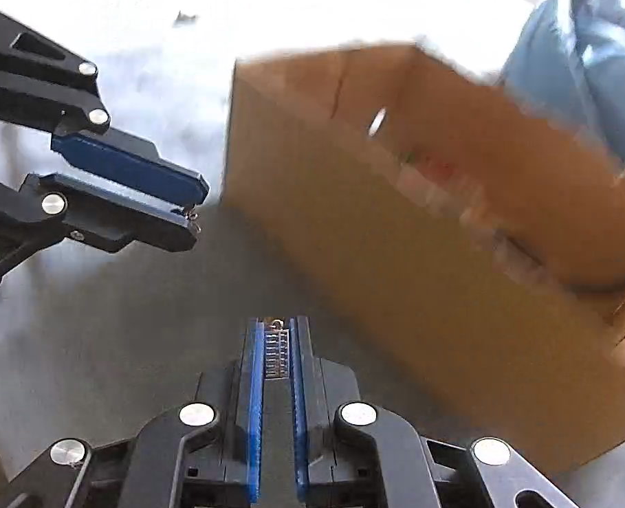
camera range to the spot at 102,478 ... 6.1 cm.
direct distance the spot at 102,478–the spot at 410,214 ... 15.8 cm.
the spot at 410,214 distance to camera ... 18.4 cm.
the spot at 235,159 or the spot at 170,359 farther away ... The spot at 235,159.
